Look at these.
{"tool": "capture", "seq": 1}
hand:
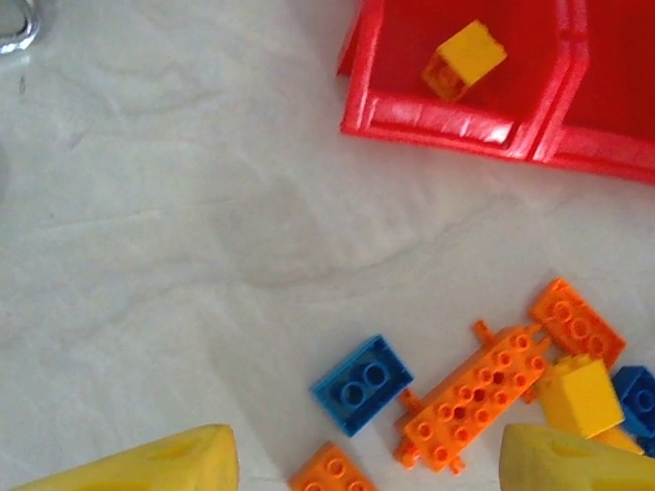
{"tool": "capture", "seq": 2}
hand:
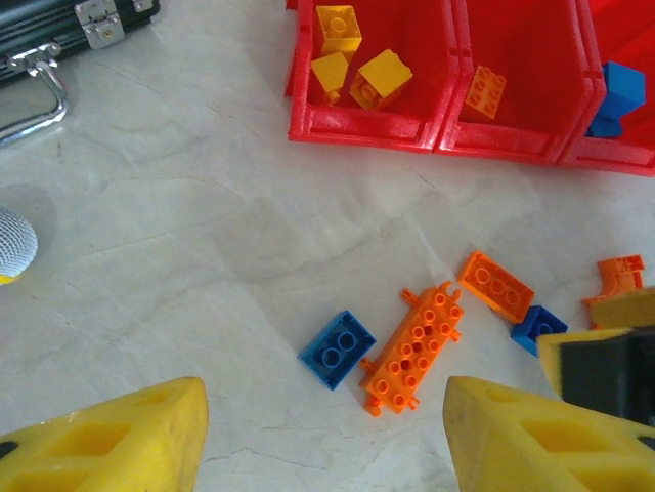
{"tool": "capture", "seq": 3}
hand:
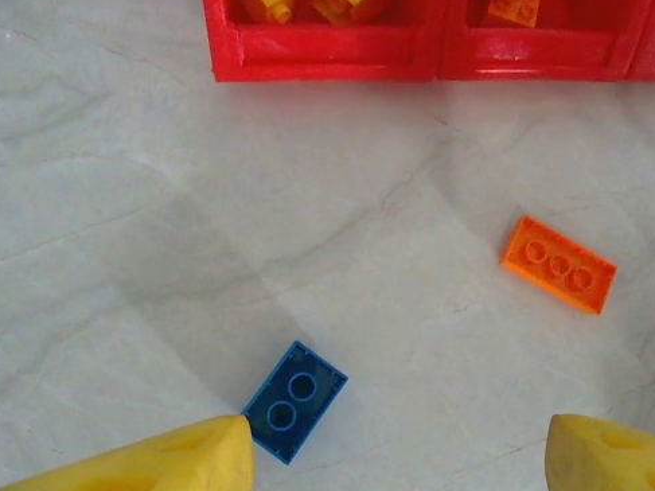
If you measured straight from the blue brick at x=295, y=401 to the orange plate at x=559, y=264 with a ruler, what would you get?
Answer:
16.5 cm
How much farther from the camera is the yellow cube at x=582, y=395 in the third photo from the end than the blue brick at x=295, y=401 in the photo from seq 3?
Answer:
4.9 cm
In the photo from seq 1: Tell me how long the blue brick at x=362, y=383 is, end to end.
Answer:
4.8 cm
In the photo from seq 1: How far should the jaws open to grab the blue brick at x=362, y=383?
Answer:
3.3 cm
